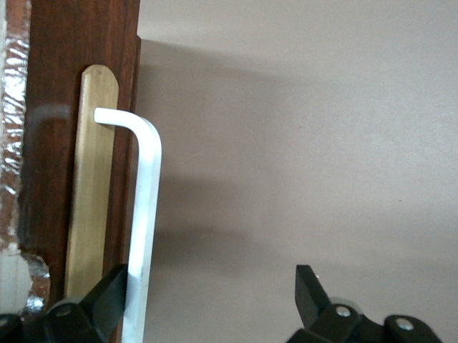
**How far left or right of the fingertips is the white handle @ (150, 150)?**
Left: 28 millimeters.

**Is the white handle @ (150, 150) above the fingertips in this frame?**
Yes.

